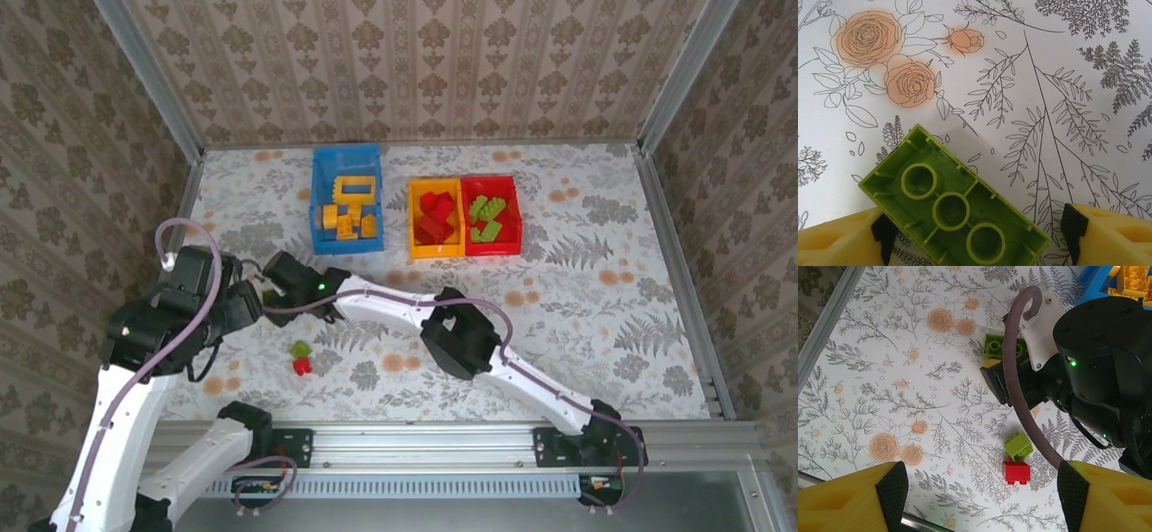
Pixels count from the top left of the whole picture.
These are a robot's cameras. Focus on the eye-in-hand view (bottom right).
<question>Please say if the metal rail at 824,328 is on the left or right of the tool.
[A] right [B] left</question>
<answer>[B]</answer>
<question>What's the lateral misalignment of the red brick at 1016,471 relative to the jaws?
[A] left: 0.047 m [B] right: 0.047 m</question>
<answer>[B]</answer>
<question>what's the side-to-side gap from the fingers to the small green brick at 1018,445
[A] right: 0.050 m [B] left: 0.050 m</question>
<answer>[A]</answer>
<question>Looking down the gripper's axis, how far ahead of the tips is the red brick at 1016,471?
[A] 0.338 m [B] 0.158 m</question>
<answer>[B]</answer>
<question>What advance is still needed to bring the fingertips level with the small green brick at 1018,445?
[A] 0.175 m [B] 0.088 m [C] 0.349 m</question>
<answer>[A]</answer>
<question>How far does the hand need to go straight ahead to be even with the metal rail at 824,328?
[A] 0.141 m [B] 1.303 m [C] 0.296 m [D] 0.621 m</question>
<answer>[C]</answer>
